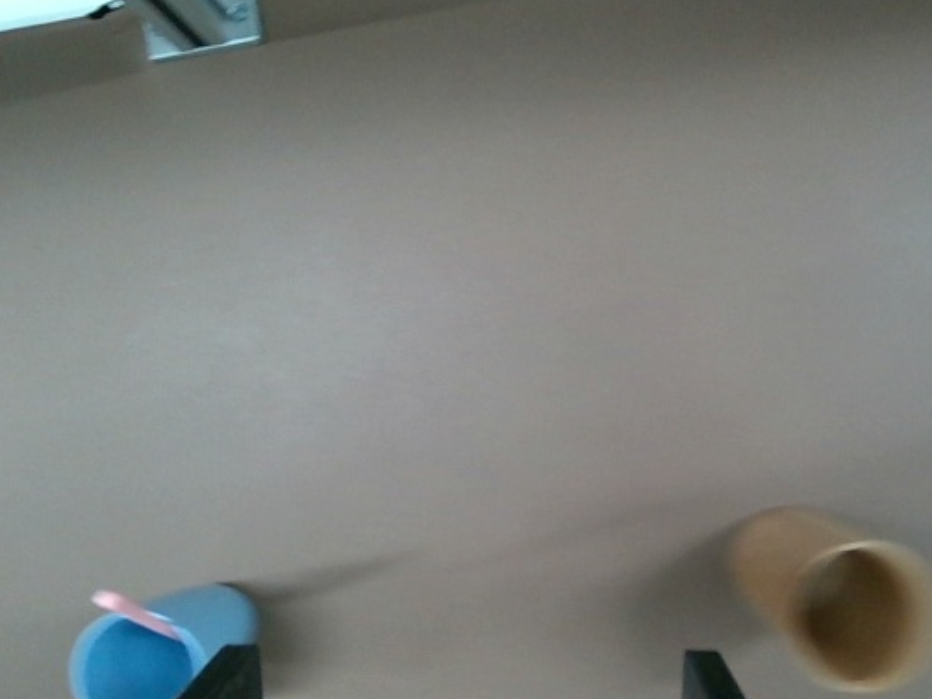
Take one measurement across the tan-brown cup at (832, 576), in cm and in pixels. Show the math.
True size: about 13.6 cm
Opposite edges: (774, 509), (917, 674)
Size in pixels = sqrt((917 - 774)^2 + (674 - 509)^2) = 218 px
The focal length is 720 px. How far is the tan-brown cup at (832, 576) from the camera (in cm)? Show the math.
Distance from the camera = focal length * true size / size in pixels = 720 * 13.6 / 218 = 44.9 cm
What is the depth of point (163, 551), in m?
0.537
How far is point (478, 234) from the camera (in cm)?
51.7
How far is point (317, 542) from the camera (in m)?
0.532
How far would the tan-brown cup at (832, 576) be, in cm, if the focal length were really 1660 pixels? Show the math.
Distance from the camera = focal length * true size / size in pixels = 1660 * 13.6 / 218 = 103.6 cm
